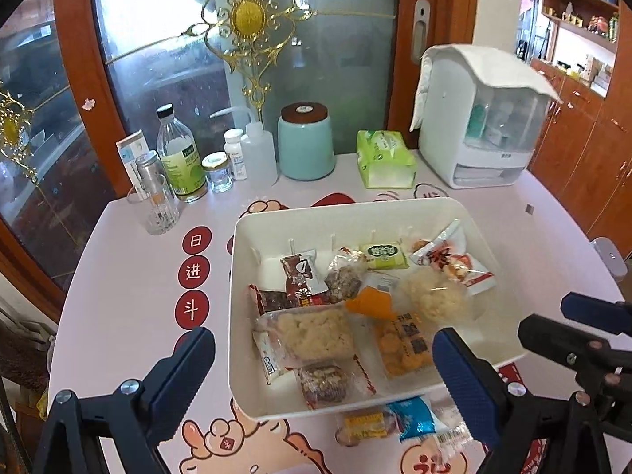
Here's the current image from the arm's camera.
the teal canister grip opening: 10.6 cm.
